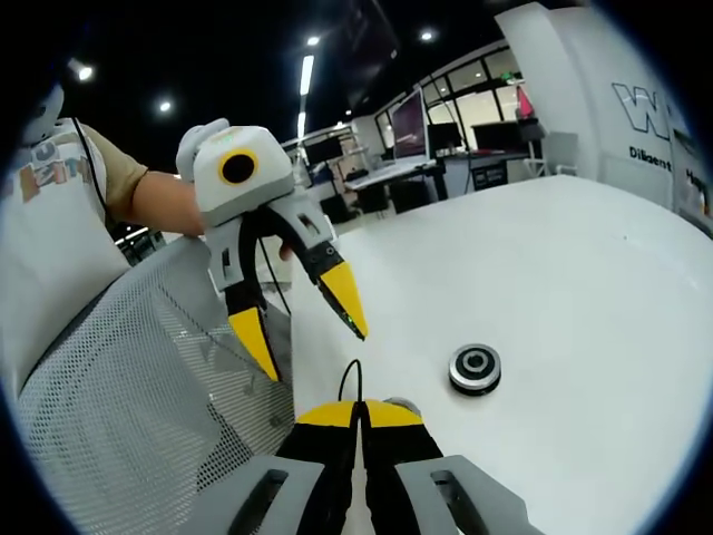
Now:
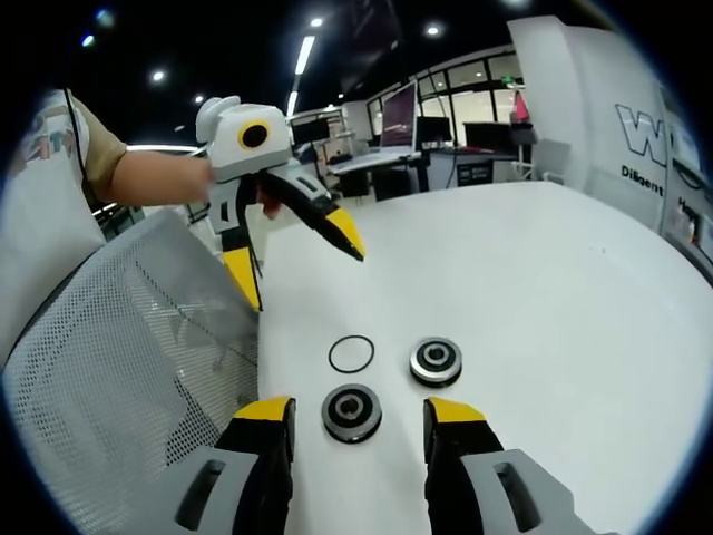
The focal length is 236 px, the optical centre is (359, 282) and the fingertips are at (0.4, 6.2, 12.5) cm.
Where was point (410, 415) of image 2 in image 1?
[451, 424]
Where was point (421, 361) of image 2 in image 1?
[461, 370]
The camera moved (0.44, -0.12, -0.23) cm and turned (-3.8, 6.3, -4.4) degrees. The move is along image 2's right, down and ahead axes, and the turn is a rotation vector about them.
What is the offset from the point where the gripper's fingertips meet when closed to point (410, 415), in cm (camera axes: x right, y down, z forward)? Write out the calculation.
In image 1: (451, 424)
Lens distortion: too large to triangulate
Estimated depth ~ 15.2 cm
Right of the camera ~ 3.8 cm
Down from the camera ~ 9.8 cm
Offset = (right, down, depth) - fingertips = (3.8, 9.8, 15.2) - (0.4, 6.2, 12.5) = (3.4, 3.6, 2.7) cm
Between the fingers? no
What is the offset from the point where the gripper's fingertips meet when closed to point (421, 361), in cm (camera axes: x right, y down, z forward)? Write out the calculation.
In image 1: (461, 370)
Lens distortion: too large to triangulate
Estimated depth ~ 16.9 cm
Right of the camera ~ 4.7 cm
Down from the camera ~ 6.1 cm
Offset = (right, down, depth) - fingertips = (4.7, 6.1, 16.9) - (0.4, 6.2, 12.5) = (4.3, -0.1, 4.4) cm
Between the fingers? no
